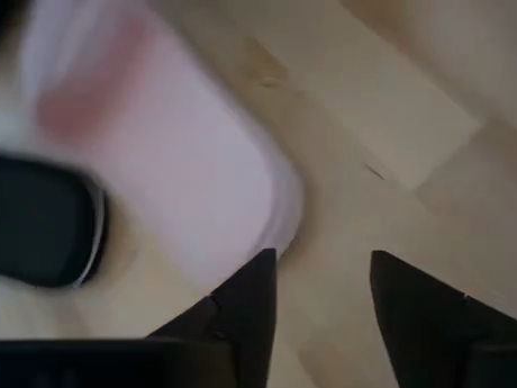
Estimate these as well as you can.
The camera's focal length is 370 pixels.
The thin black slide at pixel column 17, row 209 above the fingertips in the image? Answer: yes
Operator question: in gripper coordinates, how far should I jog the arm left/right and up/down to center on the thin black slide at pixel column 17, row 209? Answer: 19.9cm left, 3.2cm down
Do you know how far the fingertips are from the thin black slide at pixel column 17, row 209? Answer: about 24.3cm
